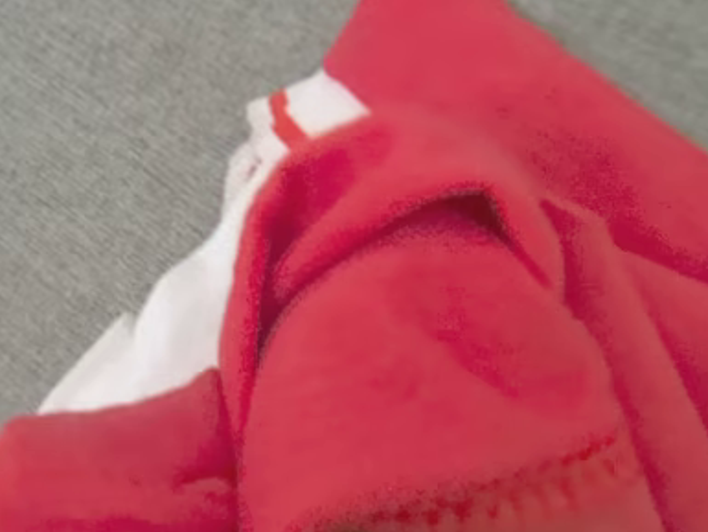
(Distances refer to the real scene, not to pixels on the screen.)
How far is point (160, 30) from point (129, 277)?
0.174 ft

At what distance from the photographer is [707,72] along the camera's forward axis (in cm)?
14.9

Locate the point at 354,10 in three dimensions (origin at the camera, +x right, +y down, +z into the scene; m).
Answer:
(-0.001, -0.047, 0.172)

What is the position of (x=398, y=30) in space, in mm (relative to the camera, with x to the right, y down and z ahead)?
(7, -39, 155)

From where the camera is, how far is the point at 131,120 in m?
0.184

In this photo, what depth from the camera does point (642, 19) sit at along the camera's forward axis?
0.507 feet

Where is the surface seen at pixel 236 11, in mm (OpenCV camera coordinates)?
(-24, -50, 182)

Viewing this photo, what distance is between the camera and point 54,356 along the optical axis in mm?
175

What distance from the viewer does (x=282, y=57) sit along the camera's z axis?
176mm

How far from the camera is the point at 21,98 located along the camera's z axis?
7.70 inches

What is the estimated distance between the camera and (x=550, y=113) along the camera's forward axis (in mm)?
144

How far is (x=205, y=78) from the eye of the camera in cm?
18.1

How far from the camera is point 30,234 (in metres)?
0.185
